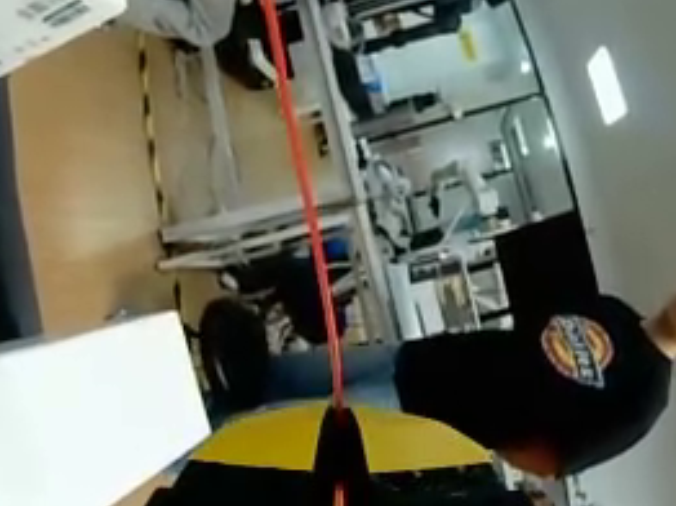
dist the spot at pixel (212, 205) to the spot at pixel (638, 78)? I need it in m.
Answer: 3.18 meters.
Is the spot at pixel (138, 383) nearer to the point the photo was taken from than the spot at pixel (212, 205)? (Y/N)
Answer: Y.
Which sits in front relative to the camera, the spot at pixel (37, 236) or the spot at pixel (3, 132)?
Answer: The spot at pixel (3, 132).
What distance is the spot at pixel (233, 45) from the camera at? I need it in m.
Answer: 2.80 meters.
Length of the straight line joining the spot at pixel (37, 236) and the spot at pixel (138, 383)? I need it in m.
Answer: 1.28 meters.
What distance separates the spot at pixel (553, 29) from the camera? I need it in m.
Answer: 4.83 meters.
